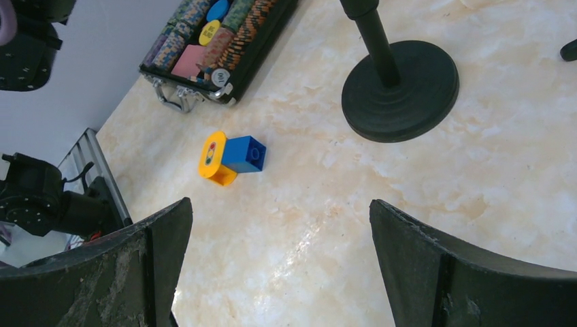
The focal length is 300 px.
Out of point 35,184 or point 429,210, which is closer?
point 429,210

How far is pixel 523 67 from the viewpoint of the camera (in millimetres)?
241

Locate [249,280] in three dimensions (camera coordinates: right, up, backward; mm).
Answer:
(-40, -116, -298)

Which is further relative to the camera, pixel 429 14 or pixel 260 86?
pixel 260 86

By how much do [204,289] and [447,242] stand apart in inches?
11.64

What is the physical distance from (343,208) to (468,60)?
177 mm

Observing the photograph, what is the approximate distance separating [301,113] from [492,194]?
21.0 cm

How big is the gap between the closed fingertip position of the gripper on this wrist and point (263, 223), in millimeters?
175

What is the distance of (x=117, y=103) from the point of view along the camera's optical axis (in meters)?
0.699

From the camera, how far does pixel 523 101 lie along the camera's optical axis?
23.1 cm

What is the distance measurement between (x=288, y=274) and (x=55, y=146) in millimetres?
675

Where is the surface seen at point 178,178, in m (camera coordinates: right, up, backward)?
(-0.161, -0.018, -0.429)

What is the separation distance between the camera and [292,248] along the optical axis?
0.287 m

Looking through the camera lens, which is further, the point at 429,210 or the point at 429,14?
the point at 429,14

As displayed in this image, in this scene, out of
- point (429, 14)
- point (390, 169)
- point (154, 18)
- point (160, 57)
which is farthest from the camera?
point (154, 18)

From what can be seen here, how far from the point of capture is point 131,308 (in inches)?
3.52

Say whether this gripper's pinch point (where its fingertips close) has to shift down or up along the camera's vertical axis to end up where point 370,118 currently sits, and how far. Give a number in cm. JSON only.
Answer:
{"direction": "up", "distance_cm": 6.5}

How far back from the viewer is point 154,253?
4.12 inches

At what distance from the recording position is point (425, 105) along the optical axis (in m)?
0.257

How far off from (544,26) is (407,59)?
0.108 meters

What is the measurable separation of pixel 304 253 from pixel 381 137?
130 mm

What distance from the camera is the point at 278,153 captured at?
346 mm

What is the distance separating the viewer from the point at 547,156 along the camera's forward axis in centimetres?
20.9

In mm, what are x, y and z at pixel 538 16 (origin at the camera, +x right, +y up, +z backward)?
(215, 129, -251)

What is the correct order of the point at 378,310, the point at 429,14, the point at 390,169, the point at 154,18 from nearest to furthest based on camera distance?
the point at 378,310 < the point at 390,169 < the point at 429,14 < the point at 154,18

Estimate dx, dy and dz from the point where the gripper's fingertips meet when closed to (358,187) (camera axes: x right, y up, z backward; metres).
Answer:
(0.069, 0.000, -0.127)

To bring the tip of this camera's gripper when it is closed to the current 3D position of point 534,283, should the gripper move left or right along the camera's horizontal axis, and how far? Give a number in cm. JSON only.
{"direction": "right", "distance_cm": 4.7}
